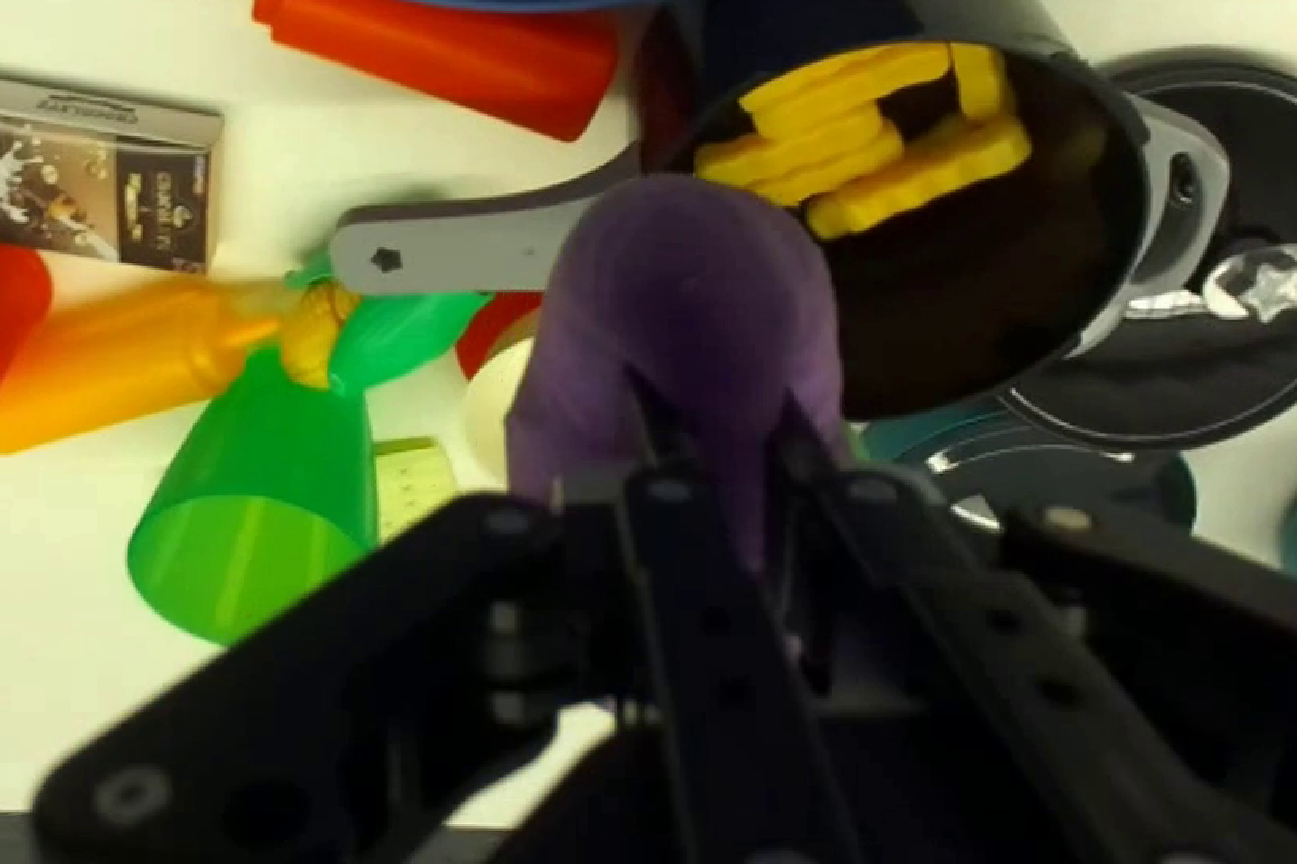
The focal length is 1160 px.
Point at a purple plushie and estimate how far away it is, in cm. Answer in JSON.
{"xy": [701, 278], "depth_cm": 16.2}
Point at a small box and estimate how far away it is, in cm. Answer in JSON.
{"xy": [91, 176], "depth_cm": 33.9}
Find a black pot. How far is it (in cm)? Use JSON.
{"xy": [993, 309], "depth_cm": 31.4}
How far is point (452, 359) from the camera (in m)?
0.390
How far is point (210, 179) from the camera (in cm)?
33.9
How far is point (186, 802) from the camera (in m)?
0.084
